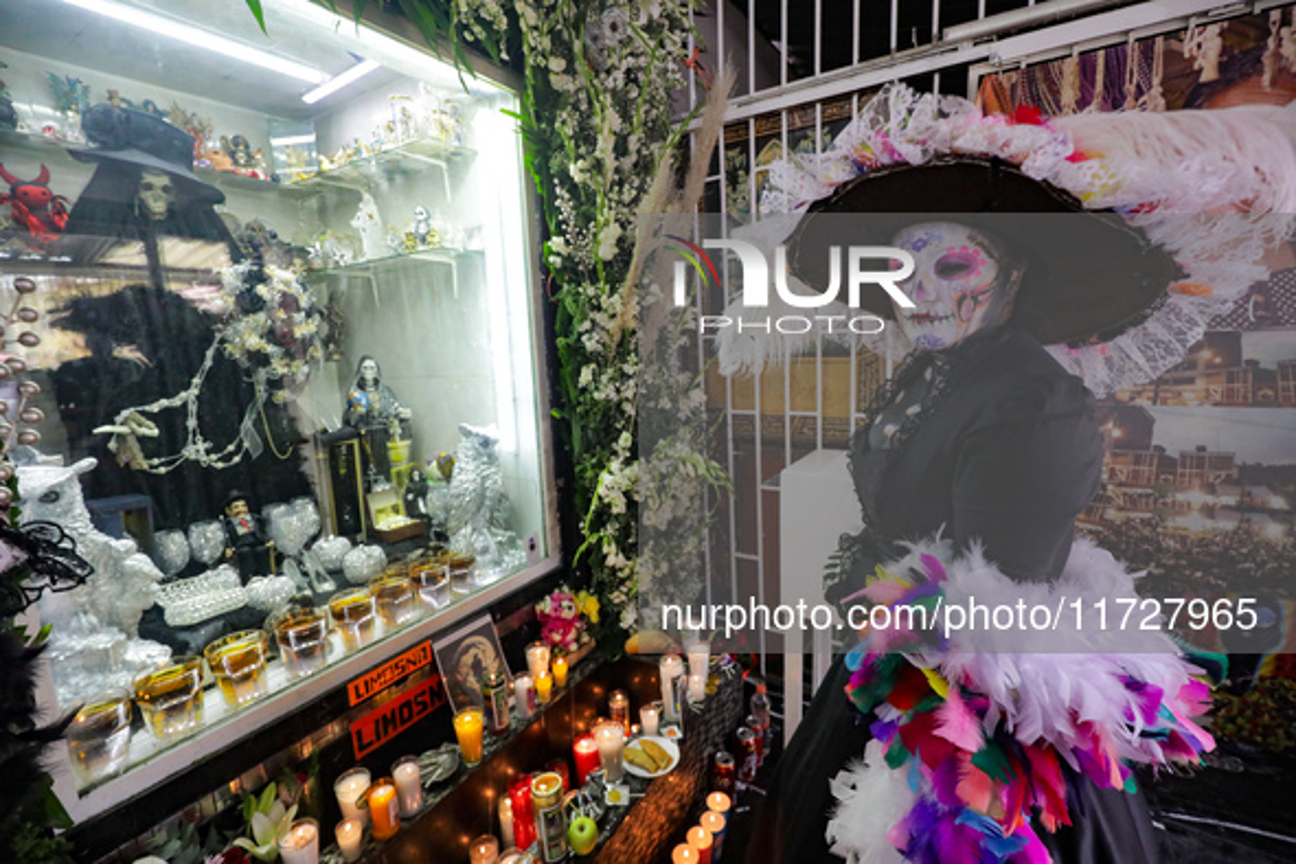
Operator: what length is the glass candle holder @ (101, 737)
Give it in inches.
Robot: 3.8 inches.
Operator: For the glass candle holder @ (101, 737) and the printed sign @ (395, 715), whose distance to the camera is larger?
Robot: The printed sign.
